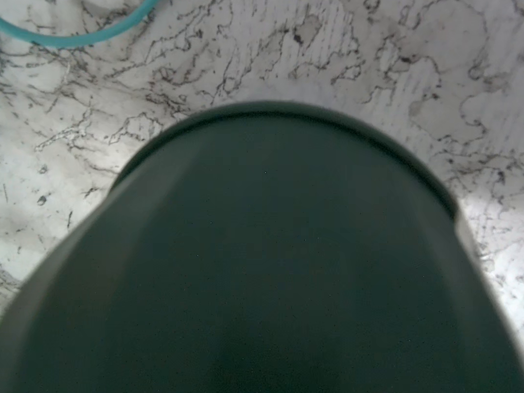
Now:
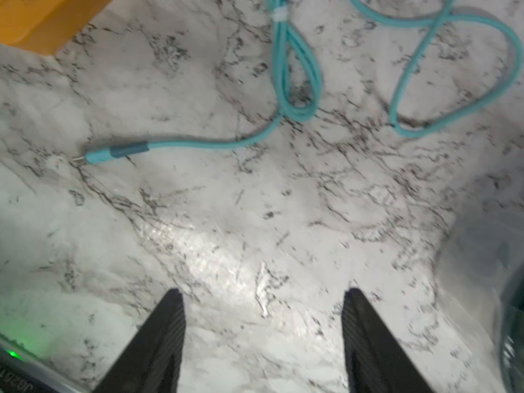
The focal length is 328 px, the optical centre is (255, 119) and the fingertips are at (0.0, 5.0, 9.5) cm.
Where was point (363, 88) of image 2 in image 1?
out of view
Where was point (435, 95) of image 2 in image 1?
out of view
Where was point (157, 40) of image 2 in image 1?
out of view
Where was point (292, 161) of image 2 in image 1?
[27, 132]
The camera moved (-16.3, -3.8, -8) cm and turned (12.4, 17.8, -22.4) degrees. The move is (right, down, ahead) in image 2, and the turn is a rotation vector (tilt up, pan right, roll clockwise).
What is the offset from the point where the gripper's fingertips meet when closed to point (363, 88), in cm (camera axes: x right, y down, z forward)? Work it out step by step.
Match in image 1: out of view, so can't triangulate
Estimated depth ≈ 18.9 cm
Right of the camera = (x - centre x) × depth / focal length = (363 - 255) × 18.9 / 328 = 6.2 cm
Down from the camera = (y - centre y) × depth / focal length = (88 - 119) × 18.9 / 328 = -1.8 cm
From the fingertips = (right, down, depth) - fingertips = (6.2, -1.8, 18.9) - (0.0, 5.0, 9.5) = (6.2, -6.8, 9.4) cm
Is that point where the fingertips would close? no
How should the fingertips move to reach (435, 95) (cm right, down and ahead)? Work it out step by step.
Match in image 1: out of view, so can't triangulate
Estimated depth ≈ 19.2 cm
Right of the camera = (x - centre x) × depth / focal length = (435 - 255) × 19.2 / 328 = 10.5 cm
Down from the camera = (y - centre y) × depth / focal length = (95 - 119) × 19.2 / 328 = -1.4 cm
From the fingertips = (right, down, depth) - fingertips = (10.5, -1.4, 19.2) - (0.0, 5.0, 9.5) = (10.5, -6.4, 9.7) cm
Is that point where the fingertips would close? no
